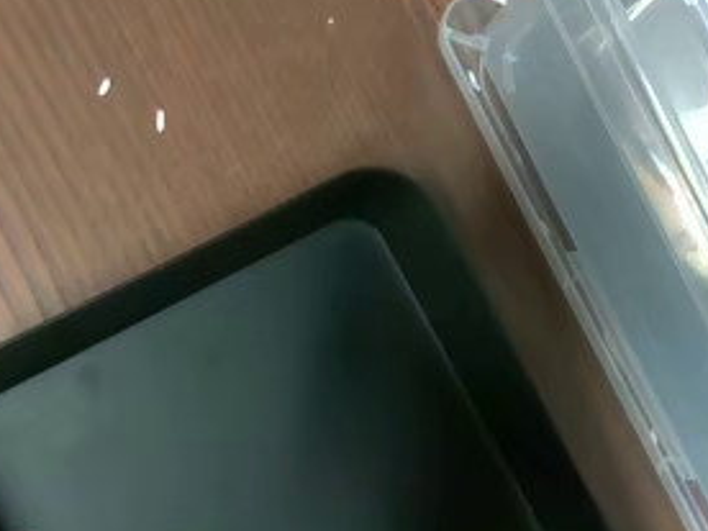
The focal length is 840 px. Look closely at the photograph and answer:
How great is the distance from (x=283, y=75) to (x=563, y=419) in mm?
171

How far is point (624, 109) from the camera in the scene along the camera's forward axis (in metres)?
0.247

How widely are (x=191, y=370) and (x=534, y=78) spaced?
16.4 cm

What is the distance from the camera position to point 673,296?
0.919ft

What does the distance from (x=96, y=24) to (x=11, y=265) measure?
90 mm

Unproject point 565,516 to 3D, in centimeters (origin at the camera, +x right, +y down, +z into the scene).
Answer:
(8.1, 9.6, 31.1)

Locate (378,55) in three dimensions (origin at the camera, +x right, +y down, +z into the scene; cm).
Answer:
(1.0, -8.2, 32.7)

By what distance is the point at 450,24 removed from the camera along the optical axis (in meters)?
0.334

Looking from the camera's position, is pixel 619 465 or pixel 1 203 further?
pixel 619 465

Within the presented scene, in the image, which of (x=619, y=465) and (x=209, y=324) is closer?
(x=209, y=324)

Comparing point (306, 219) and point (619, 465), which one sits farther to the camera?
point (619, 465)

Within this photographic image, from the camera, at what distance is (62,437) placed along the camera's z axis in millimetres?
280

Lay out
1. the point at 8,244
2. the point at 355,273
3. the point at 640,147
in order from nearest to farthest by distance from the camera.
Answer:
the point at 640,147 < the point at 8,244 < the point at 355,273

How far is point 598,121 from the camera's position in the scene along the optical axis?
271 mm

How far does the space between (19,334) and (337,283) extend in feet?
0.356

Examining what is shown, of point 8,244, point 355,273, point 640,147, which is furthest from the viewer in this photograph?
point 355,273

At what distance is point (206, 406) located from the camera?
0.957ft

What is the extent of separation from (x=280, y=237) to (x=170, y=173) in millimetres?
45

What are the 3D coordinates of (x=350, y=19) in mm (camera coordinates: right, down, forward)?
(-1, -96, 327)

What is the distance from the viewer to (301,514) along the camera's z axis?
29.4cm

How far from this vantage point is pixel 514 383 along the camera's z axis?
30.8cm

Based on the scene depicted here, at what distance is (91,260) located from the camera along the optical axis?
0.958ft
